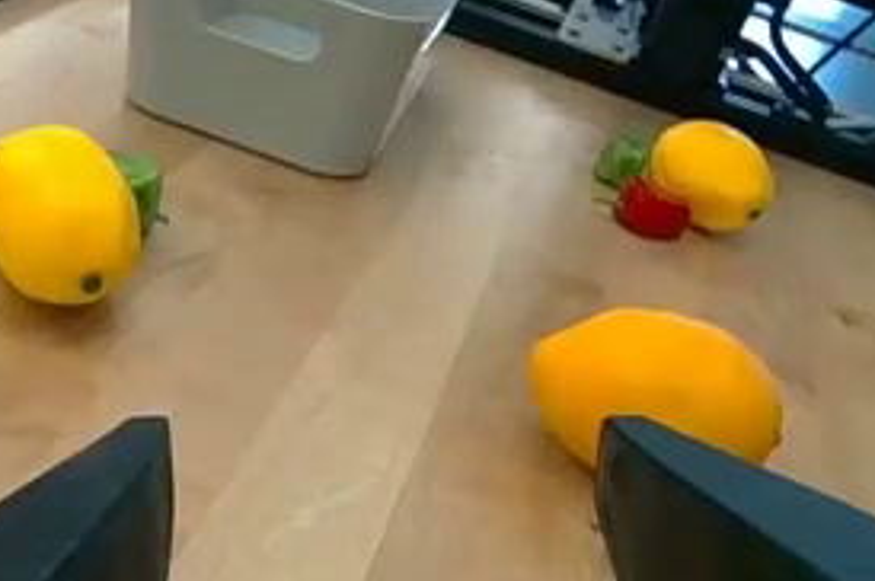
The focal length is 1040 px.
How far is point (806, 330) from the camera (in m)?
0.468
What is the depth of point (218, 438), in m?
0.311
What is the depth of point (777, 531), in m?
0.077
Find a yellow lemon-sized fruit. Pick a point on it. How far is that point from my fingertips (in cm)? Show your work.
Where the fingertips would meet: at (388, 483), depth: about 11.0 cm
Yellow lemon-sized fruit: at (643, 365), depth: about 31.4 cm
Ahead = object depth - fingertip depth = 31.4 - 11.0 = 20.4 cm
Right of the fingertips: about 9.6 cm
Down from the fingertips: about 0.0 cm
Straight-line distance = sqrt(ahead^2 + right^2 + down^2) = sqrt(20.4^2 + 9.6^2 + 0.0^2) = 22.5 cm
